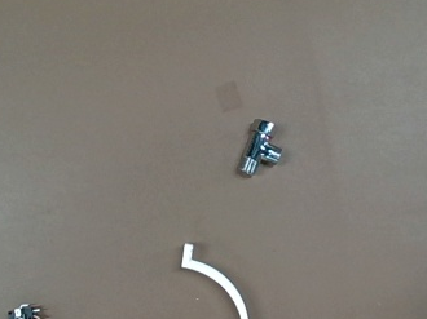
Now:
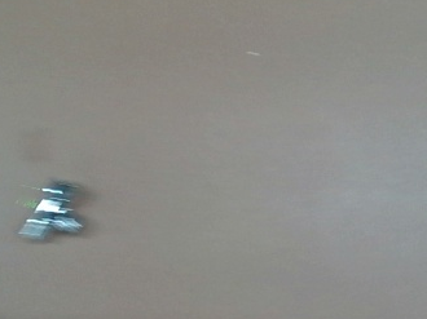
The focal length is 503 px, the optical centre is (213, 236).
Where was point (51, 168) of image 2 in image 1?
[244, 113]
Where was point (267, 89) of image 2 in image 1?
[407, 6]
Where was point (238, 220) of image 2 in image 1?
[406, 121]
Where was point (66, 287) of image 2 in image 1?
[279, 206]
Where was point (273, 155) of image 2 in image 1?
[424, 60]
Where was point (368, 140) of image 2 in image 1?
out of view
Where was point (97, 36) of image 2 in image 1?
out of view
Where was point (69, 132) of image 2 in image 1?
[252, 80]
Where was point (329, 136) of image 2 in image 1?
out of view
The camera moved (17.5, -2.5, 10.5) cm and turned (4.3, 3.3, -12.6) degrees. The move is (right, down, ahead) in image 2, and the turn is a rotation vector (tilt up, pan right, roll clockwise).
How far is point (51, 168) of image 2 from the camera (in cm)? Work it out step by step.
In image 1: (244, 113)
Lens distortion: small
Without the rotation = (244, 113) rotated by (-4.3, -3.3, 12.6) degrees = (236, 159)
Disparity in x = 236 − 51 = 185 px
Pixels from centre = 236 − 213 = 23 px
Depth = (focal length × move right − pixels from centre × move ahead) / disparity = (503 × 17.5 − 23 × 10.5) / 185 = (8802.5 − 241.5) / 185 = 8561 / 185 = 46.3 cm
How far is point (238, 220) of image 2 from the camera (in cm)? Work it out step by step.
In image 1: (406, 121)
Lens distortion: small
Without the rotation = (406, 121) rotated by (-4.3, -3.3, 12.6) degrees = (387, 202)
Disparity in x = 387 − 238 = 149 px
Pixels from centre = 387 − 213 = 174 px
Depth = (focal length × move right − pixels from centre × move ahead) / disparity = (503 × 17.5 − 174 × 10.5) / 149 = (8802.5 − 1827) / 149 = 6975.5 / 149 = 46.8 cm
